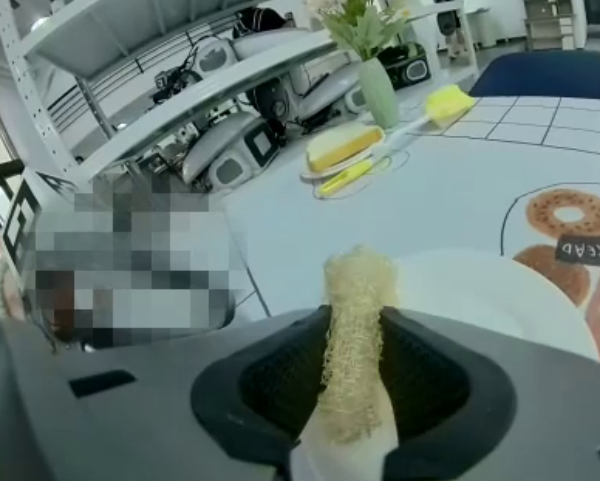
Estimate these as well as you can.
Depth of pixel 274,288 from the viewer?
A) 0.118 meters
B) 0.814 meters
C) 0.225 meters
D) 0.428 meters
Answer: C
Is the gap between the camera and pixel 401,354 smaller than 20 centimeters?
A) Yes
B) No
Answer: A
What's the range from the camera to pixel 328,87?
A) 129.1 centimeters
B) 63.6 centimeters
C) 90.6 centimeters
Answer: C
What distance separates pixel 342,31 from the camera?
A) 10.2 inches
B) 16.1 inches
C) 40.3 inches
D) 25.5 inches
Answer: A
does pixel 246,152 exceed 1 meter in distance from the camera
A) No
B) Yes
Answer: A
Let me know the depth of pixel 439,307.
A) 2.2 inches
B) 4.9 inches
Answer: B
